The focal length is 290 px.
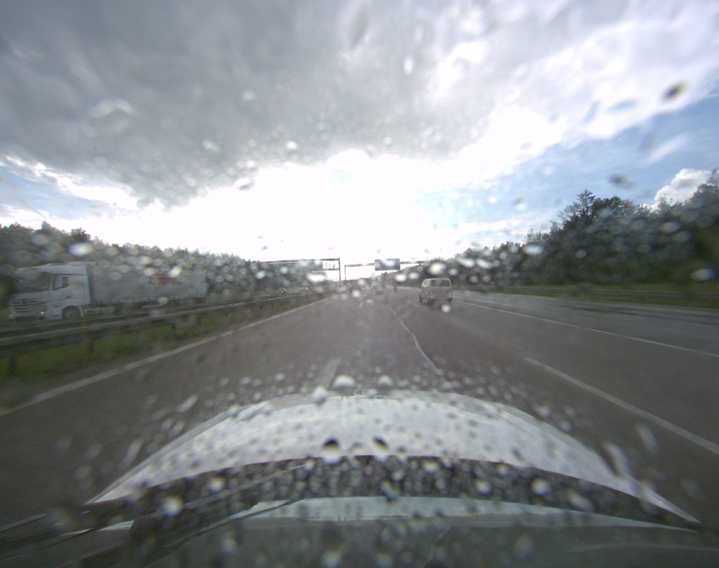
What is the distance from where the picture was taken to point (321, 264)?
243 ft

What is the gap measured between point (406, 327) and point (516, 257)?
66741 mm

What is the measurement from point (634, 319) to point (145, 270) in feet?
105

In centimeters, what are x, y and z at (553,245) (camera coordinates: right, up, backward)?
(2967, 583, -4332)

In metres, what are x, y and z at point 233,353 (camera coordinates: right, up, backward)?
(-2.81, -1.52, -6.48)

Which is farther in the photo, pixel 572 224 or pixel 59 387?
pixel 572 224

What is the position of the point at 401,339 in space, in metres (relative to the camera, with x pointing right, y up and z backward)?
(1.11, -1.44, -7.51)

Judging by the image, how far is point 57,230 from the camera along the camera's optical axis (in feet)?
154

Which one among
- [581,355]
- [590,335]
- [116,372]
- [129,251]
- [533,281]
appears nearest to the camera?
[116,372]

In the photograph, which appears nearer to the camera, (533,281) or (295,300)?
(295,300)

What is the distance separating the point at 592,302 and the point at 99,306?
33.7m

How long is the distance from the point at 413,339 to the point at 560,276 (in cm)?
4264

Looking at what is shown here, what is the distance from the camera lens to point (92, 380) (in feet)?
15.8

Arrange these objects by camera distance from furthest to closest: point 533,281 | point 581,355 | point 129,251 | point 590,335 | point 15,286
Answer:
1. point 129,251
2. point 533,281
3. point 15,286
4. point 590,335
5. point 581,355

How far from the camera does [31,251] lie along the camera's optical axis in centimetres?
4203

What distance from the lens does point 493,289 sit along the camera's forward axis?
1675 inches

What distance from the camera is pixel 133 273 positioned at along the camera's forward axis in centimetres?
2376

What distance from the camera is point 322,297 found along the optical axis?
108 ft

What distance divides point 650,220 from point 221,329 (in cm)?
5776

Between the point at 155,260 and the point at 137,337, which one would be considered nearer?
the point at 137,337

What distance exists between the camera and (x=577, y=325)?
931 cm

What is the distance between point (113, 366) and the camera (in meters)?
5.60

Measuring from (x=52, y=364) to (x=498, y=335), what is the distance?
9.98 m
